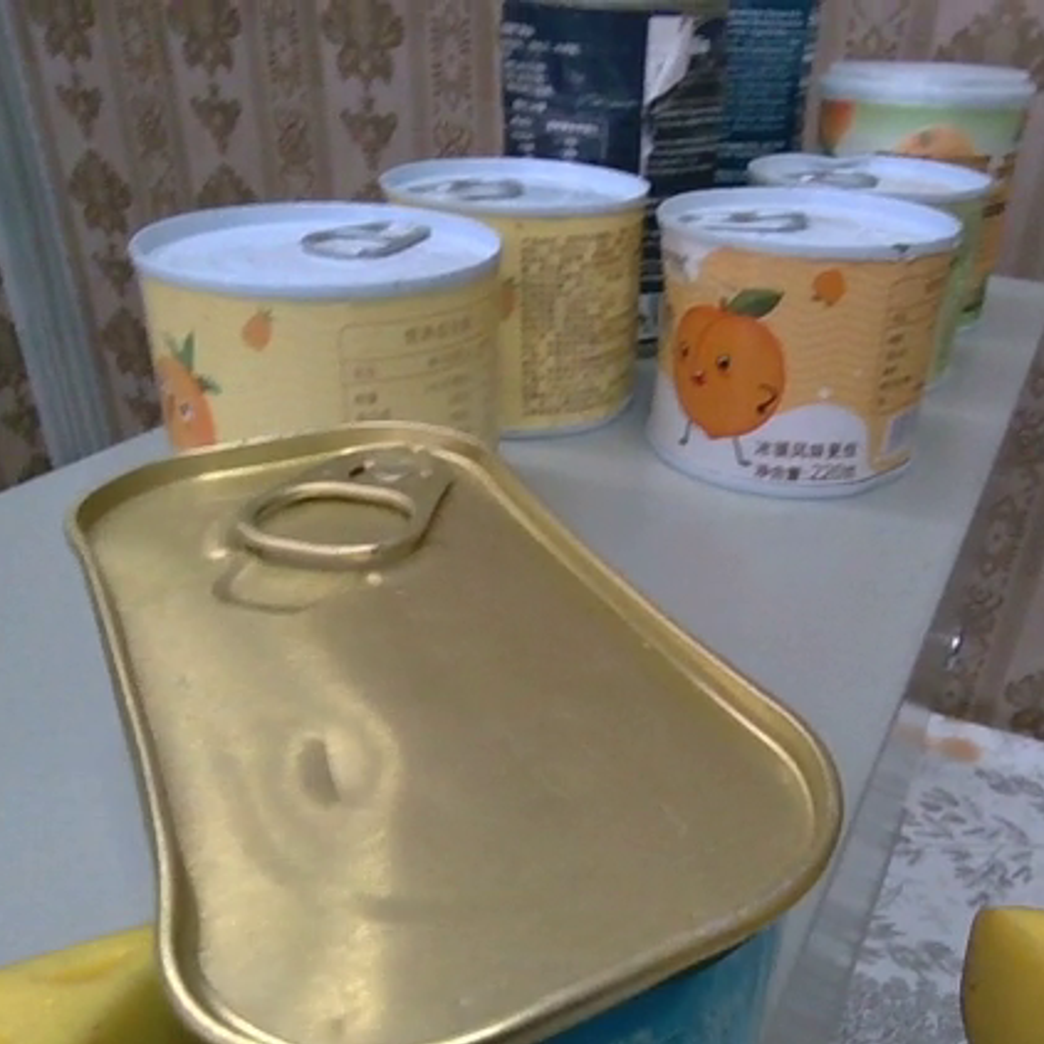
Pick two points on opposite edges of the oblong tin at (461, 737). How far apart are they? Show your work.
True size ≈ 5.4 cm
Opposite edges: (147, 804), (740, 678)
Apparent size = √((740 - 147)² + (804 - 678)²) = 606 px
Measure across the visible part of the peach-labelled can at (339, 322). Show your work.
True size ≈ 6.8 cm
Opposite edges: (149, 329), (495, 317)
Apparent size = √((495 - 149)² + (329 - 317)²) = 346 px
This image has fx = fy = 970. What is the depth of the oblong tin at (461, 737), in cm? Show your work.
Depth = focal length · true size / apparent size = 970 · 5.4 / 606 = 8.6 cm
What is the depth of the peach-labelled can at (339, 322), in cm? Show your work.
Depth = focal length · true size / apparent size = 970 · 6.8 / 346 = 19.1 cm
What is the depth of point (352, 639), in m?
0.102
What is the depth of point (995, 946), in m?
0.087
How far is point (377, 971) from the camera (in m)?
0.068
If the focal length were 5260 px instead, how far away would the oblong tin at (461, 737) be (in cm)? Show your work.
Depth = focal length · true size / apparent size = 5260 · 5.4 / 606 = 46.9 cm
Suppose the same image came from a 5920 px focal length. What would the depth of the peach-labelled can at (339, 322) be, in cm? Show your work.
Depth = focal length · true size / apparent size = 5920 · 6.8 / 346 = 116.3 cm
